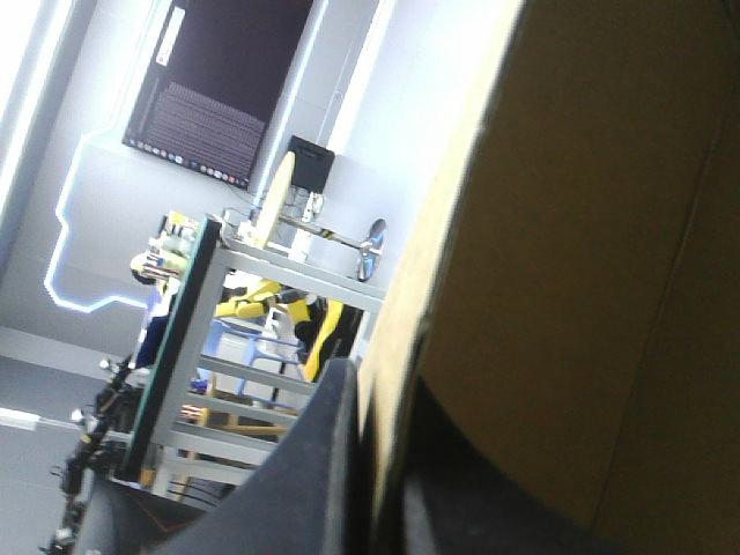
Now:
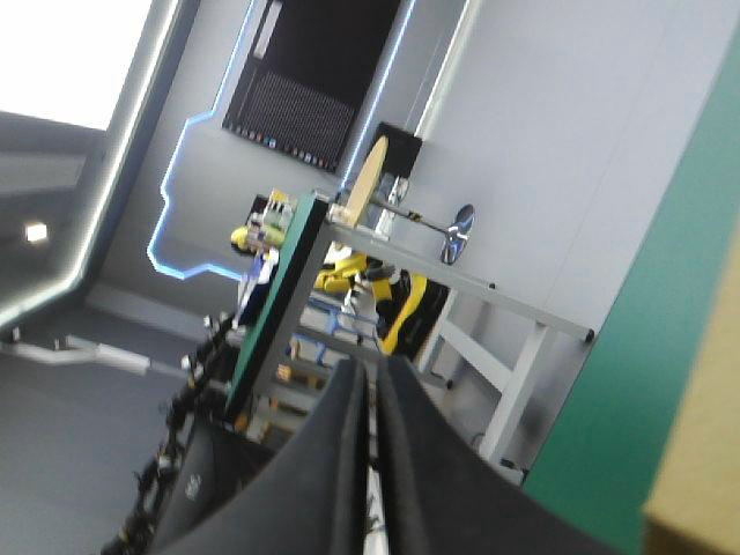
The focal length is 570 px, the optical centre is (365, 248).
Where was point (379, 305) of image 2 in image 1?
[298, 328]
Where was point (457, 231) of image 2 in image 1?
[370, 247]
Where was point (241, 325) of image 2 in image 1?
[139, 365]
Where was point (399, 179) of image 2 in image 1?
[313, 195]
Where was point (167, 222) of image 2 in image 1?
[66, 250]
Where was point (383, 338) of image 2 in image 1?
[304, 362]
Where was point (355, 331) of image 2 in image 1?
[278, 356]
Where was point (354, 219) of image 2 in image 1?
[263, 239]
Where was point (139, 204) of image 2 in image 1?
[33, 231]
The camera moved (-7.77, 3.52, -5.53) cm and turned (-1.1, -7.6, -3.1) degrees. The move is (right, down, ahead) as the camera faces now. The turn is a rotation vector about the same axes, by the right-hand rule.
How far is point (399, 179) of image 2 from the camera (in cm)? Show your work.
In image 1: (313, 195)
Lens distortion: small
Corrected for the turn = (313, 195) rotated by (1.1, 7.6, 3.1) degrees = (392, 183)
Disparity in x = 392 - 399 = -7 px, too small to triangulate
Estimated depth: about 693.4 cm
